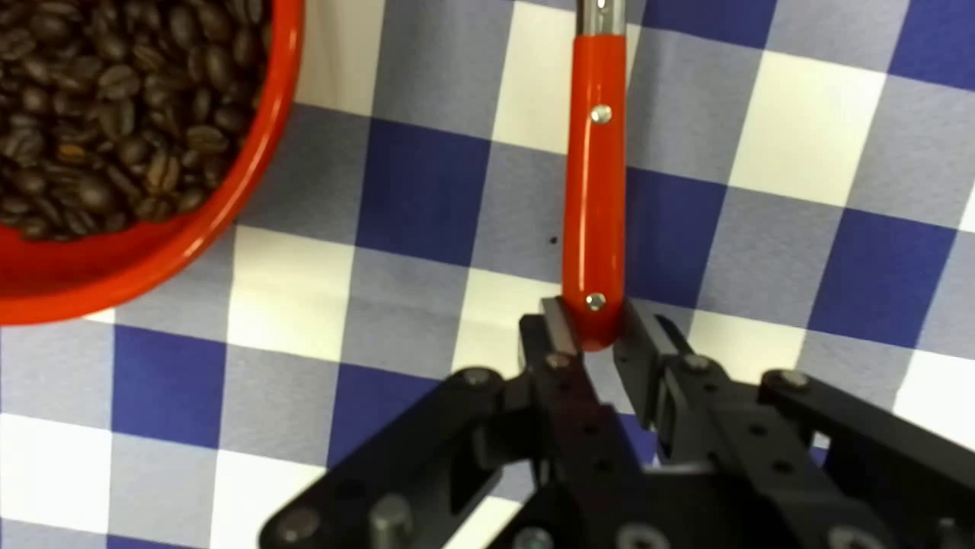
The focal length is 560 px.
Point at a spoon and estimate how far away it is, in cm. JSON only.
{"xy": [594, 191], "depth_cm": 14.4}
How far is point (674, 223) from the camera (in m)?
0.19
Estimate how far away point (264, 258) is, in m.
0.19
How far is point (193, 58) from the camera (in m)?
0.15
